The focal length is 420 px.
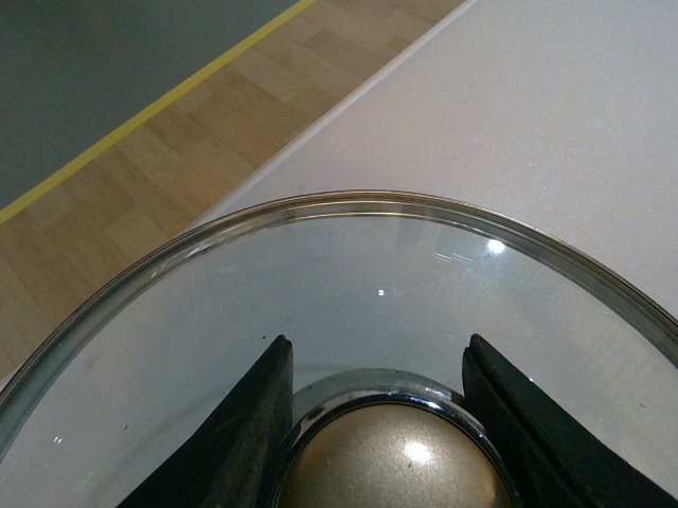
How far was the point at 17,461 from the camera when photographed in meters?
0.141

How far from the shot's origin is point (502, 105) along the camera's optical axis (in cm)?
31.7

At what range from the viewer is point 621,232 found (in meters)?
0.256

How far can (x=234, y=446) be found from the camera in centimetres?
6.5

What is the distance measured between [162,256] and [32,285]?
1.237 meters

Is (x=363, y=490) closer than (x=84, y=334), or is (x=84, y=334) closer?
(x=363, y=490)

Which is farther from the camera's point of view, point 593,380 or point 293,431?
point 593,380

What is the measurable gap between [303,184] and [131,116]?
4.398 ft

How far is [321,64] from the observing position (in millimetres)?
1476

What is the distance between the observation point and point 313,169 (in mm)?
304

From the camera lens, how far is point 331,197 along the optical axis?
17.6 centimetres

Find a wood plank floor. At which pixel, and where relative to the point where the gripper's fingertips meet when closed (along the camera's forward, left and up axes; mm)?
(160, 180), offset (1171, 546, 263)

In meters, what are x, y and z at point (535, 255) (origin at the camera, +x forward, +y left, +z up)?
(0.167, -0.078, 0.002)

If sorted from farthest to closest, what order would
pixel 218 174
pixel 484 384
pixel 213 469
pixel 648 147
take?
pixel 218 174, pixel 648 147, pixel 484 384, pixel 213 469

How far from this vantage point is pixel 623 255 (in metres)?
0.248

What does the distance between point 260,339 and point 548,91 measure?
28.7 cm

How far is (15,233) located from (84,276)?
1.014 feet

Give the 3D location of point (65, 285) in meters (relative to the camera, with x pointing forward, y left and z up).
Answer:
(1.122, 0.731, -0.067)

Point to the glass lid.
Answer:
(350,266)
